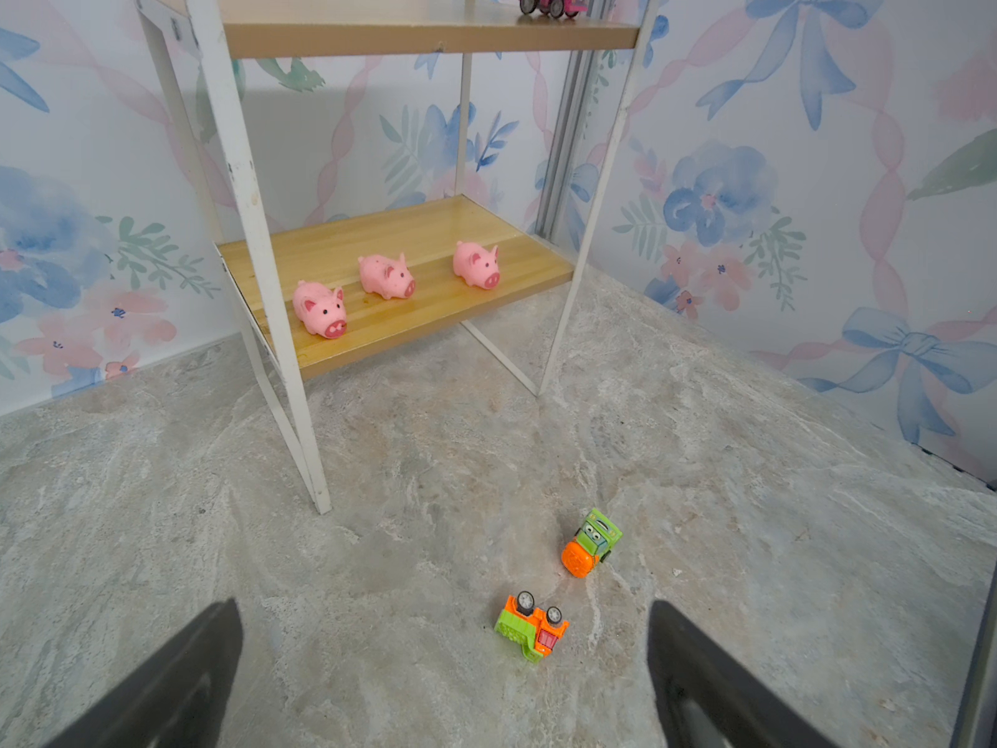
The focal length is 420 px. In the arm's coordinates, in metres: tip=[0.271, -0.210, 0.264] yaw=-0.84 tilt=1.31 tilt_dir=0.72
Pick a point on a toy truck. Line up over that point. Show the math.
Toy truck: pixel (592, 543)
Where the gripper would land: below the picture
Error right in the picture ~ 0.138 m
Error up in the picture ~ 0.138 m
Picture right, in the arm's axes = (cos(yaw), sin(yaw)) = (cos(-0.84), sin(-0.84)) = (0.667, -0.745)
Picture up, in the arm's axes = (-sin(yaw), cos(yaw)) = (0.745, 0.667)
Move = error right * picture right + error up * picture up = 0.138 * (0.667, -0.745) + 0.138 * (0.745, 0.667) = (0.195, -0.011) m
Target = tip + move = (0.271, -0.210) + (0.195, -0.011) = (0.466, -0.221) m
Distance to move = sqrt(0.195**2 + (-0.011)**2) = 0.195 m
Lined up to begin with (within 0.02 m)? 0.195 >= 0.02, so no
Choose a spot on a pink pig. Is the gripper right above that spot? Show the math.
Pink pig: pixel (318, 305)
Where the gripper would land: below the picture
Error right in the picture ~ -0.081 m
Error up in the picture ~ 0.220 m
Picture right, in the arm's axes = (cos(yaw), sin(yaw)) = (cos(-0.84), sin(-0.84)) = (0.667, -0.745)
Picture up, in the arm's axes = (-sin(yaw), cos(yaw)) = (0.745, 0.667)
Move = error right * picture right + error up * picture up = -0.081 * (0.667, -0.745) + 0.220 * (0.745, 0.667) = (0.110, 0.207) m
Target = tip + move = (0.271, -0.210) + (0.110, 0.207) = (0.381, -0.003) m
Distance to move = sqrt(0.110**2 + 0.207**2) = 0.234 m
Lined up (within 0.02 m)? 0.234 >= 0.02, so no
